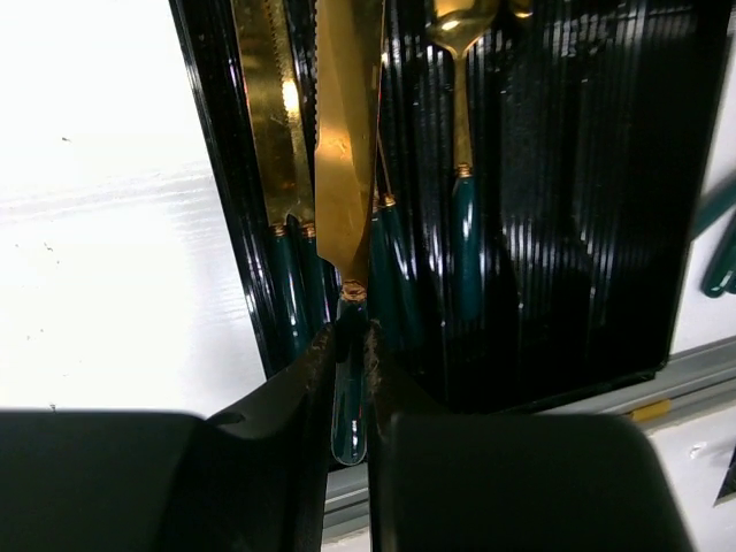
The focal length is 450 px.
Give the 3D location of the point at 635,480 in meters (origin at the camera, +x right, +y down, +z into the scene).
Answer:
(0.018, 0.014, 0.031)

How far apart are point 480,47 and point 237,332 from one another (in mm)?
180

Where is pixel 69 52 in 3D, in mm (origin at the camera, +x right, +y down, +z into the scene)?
(-114, -87, 171)

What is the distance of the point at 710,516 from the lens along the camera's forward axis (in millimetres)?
426

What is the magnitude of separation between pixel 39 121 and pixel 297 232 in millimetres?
111

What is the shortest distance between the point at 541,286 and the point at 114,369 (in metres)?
0.237

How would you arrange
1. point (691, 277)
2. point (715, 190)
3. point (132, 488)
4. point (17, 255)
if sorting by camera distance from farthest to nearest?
1. point (691, 277)
2. point (715, 190)
3. point (17, 255)
4. point (132, 488)

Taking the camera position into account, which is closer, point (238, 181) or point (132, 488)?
point (132, 488)

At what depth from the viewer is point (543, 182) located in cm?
23.7

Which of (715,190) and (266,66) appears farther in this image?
(715,190)

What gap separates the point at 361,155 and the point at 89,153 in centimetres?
13.1

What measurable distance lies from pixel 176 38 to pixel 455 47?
114mm

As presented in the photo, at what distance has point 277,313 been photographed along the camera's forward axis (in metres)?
0.223

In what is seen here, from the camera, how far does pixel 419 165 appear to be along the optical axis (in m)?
0.212

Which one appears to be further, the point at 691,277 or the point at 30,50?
the point at 691,277

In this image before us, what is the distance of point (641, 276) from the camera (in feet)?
0.828

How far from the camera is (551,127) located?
226mm

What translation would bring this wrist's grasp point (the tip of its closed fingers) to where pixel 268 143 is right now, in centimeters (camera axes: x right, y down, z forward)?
(-3.6, -7.4, 4.0)

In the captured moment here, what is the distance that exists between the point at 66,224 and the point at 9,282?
0.037 metres

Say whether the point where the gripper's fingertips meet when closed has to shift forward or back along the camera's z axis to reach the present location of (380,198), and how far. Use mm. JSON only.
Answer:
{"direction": "forward", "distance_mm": 59}

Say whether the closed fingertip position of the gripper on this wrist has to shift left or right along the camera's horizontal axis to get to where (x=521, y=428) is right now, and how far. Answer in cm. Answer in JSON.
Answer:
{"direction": "right", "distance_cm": 1.7}

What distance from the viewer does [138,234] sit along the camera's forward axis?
0.204 meters

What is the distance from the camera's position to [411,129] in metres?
0.207

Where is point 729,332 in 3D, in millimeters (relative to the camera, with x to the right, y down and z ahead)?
(270, 39, 334)

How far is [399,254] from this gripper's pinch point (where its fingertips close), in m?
0.079

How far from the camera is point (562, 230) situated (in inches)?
9.94

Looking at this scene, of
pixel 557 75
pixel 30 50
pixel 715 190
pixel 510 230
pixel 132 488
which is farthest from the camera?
pixel 715 190
